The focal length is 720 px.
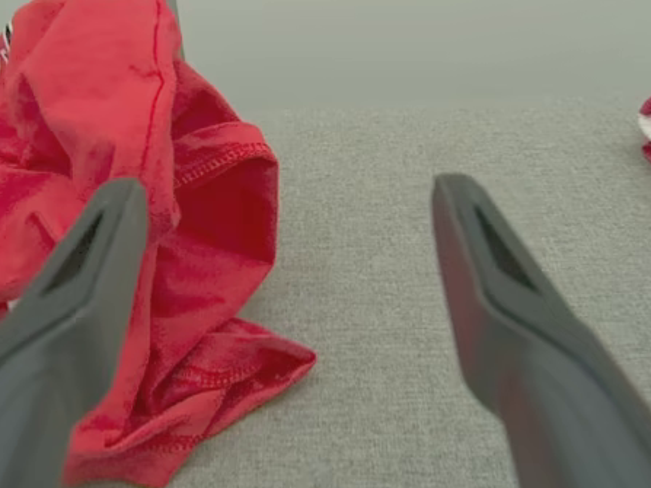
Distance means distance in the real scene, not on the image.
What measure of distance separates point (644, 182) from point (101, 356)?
339mm

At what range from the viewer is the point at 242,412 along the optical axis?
25.3cm

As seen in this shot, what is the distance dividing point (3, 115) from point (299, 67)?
0.533 meters

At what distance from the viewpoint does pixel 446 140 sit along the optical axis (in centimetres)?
41.7

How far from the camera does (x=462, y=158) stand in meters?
0.395

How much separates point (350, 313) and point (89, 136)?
5.25 inches

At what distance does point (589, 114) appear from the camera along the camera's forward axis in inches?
17.32

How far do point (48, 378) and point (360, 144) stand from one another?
0.353m

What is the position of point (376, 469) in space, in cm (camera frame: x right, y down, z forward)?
(1.5, 7.0, 24.0)

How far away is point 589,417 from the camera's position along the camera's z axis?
0.074 metres

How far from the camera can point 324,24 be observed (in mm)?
726

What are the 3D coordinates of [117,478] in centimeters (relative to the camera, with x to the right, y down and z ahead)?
(-6.7, 7.4, 23.6)

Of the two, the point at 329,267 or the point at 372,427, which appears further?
the point at 329,267

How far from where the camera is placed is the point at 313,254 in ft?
1.070

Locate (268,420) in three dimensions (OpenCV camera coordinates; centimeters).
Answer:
(-2.0, 5.9, 25.5)

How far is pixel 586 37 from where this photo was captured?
0.741m

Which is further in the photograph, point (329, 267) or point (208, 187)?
point (329, 267)

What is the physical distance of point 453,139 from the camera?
0.420 m

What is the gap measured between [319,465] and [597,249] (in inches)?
6.33
